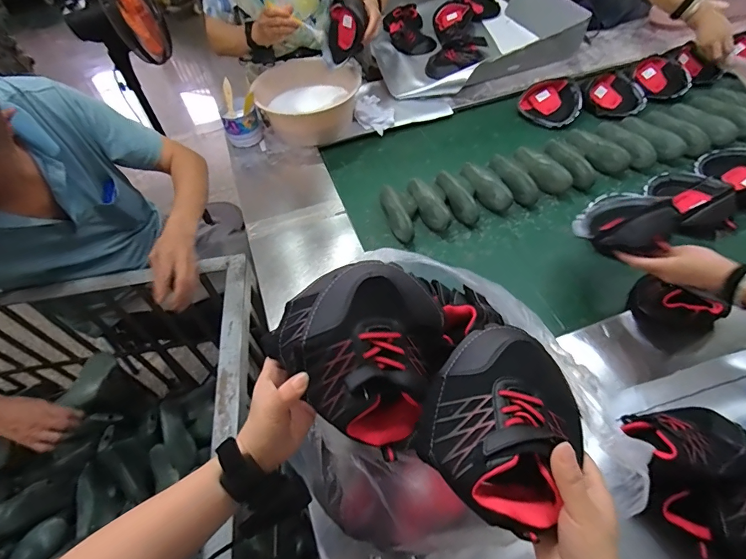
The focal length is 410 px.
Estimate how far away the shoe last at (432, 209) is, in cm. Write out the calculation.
Endpoints: (412, 178), (444, 231)
Actual span ≈ 15.2 cm
Span in pixels = √((444 − 412)² + (231 − 178)²) = 62 px
Distance = focal length × actual span / span in pixels = 410 × 15.2 / 62 = 100.5 cm
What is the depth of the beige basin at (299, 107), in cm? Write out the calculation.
Endpoints: (251, 85), (361, 85)
Actual span ≈ 33.2 cm
Span in pixels = 361 − 251 = 110 px
Distance = focal length × actual span / span in pixels = 410 × 33.2 / 110 = 123.7 cm
